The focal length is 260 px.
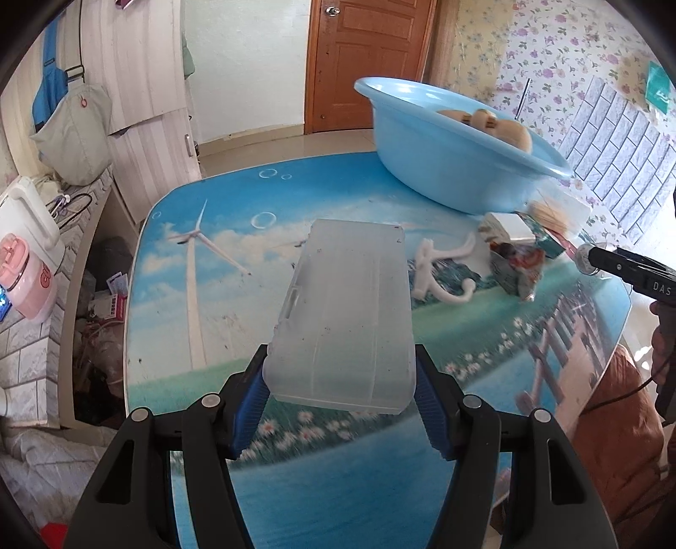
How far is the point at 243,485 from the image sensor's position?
94mm

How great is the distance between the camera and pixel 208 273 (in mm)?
171

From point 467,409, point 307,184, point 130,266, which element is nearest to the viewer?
point 467,409

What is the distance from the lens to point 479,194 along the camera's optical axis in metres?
0.197

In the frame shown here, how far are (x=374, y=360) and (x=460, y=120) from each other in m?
0.218

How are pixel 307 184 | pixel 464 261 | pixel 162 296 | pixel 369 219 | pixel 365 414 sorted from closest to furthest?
pixel 365 414, pixel 162 296, pixel 464 261, pixel 369 219, pixel 307 184

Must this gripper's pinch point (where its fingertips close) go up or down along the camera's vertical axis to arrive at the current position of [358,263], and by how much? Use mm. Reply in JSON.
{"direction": "up", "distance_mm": 45}

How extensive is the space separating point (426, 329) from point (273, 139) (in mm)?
1669

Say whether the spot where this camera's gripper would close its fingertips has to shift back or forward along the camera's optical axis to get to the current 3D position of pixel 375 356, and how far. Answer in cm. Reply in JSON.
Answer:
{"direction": "back", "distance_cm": 3.1}

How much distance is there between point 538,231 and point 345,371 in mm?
271

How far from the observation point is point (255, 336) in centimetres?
14.6

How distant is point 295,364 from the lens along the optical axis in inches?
3.79

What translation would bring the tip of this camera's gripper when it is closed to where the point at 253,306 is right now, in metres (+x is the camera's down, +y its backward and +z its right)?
(-0.020, -0.028, -0.054)

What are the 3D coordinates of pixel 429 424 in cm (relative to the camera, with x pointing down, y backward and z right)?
(4.9, -7.6, 3.1)

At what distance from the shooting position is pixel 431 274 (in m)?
0.172

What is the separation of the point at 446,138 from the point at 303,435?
0.214 m

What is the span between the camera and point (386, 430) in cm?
11.8

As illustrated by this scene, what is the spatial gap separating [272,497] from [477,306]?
0.583 ft

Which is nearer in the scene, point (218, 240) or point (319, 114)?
point (218, 240)

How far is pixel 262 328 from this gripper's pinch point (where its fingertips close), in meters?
0.050

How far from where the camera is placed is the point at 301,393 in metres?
0.095

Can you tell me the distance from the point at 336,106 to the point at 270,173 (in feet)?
5.208

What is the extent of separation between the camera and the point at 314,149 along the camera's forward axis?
1.389 m

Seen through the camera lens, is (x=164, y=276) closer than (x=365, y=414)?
No

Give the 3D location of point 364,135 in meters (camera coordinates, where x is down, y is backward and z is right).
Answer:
(-1.024, -1.589, 0.173)

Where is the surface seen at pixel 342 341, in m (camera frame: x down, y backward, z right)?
(0.023, -0.103, 0.001)
